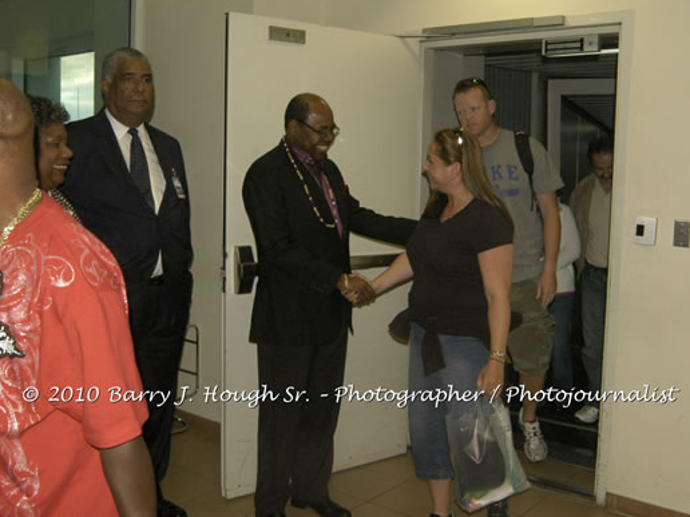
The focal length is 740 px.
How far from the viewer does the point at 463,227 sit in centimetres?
261

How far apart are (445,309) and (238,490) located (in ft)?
4.47

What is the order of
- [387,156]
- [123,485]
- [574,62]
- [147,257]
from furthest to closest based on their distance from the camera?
1. [574,62]
2. [387,156]
3. [147,257]
4. [123,485]

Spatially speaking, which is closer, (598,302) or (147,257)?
(147,257)

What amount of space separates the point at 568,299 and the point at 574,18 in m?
1.52

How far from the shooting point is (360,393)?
369cm

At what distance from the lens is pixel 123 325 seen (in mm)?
1198

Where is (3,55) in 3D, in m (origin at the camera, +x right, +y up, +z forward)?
(-1.80, 1.07, 3.90)

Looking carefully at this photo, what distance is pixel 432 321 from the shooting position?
269 cm

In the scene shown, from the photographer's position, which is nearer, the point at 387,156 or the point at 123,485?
the point at 123,485

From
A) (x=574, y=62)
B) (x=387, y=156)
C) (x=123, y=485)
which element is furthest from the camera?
(x=574, y=62)

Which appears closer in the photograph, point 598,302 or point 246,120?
point 246,120

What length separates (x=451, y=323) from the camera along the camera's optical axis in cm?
265

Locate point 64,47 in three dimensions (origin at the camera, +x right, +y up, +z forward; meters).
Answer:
(-1.57, 1.19, 4.15)

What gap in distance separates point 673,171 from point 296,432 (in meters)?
1.88

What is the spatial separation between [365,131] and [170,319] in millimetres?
1337

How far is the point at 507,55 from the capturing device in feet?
15.4

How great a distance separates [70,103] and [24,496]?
348cm

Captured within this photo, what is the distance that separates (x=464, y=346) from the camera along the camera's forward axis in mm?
2676

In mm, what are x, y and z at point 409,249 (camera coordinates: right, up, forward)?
(248, 36, 2830)

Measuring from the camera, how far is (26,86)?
4019 millimetres

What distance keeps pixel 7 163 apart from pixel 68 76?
3274 mm

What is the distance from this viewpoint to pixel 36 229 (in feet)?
3.95
